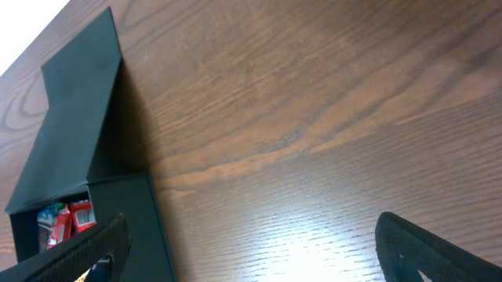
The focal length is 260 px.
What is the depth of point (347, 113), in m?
0.218
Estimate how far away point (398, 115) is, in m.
0.201
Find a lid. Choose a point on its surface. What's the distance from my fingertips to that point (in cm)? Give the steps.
Where the fingertips would meet: pixel (248, 233), depth ≈ 9.5 cm
Lid: pixel (79, 71), depth ≈ 39.7 cm
Forward = object depth − fingertip depth = 39.7 − 9.5 = 30.2 cm
Right of the fingertips ≈ -26.6 cm
Down from the fingertips ≈ -14.2 cm
Total distance = √(forward² + right² + down²) = √(30.2² + (-26.6)² + (-14.2)²) = 42.7 cm
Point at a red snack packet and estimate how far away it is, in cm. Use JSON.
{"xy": [82, 212], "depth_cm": 32.4}
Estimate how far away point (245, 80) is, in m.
0.262
